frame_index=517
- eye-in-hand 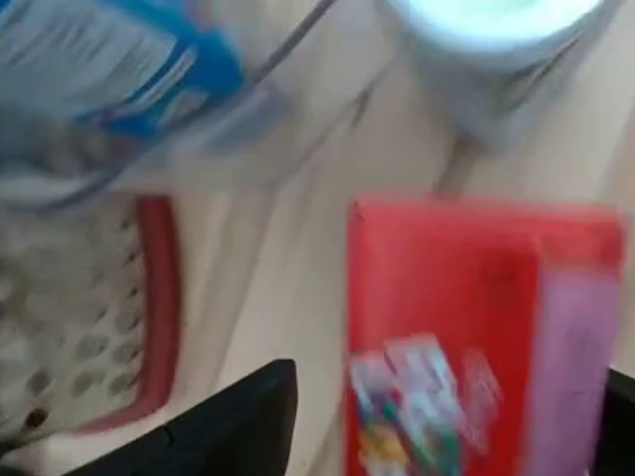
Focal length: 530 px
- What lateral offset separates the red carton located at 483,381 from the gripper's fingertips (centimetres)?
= right by 0.4
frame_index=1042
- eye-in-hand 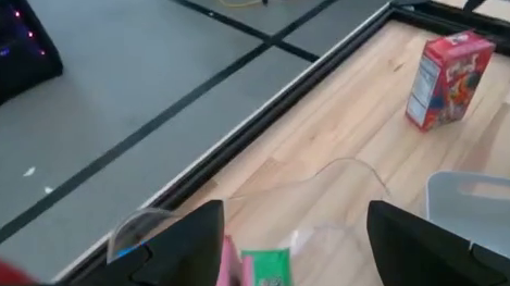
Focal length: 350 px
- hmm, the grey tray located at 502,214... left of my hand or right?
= right
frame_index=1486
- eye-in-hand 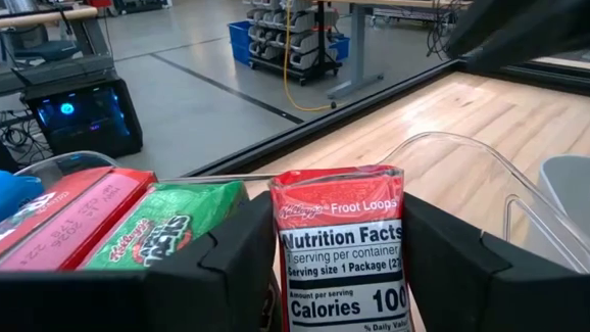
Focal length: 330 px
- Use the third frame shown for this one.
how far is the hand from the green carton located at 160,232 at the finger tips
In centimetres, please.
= 5.4
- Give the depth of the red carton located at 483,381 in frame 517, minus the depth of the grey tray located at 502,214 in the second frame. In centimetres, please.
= -29.7
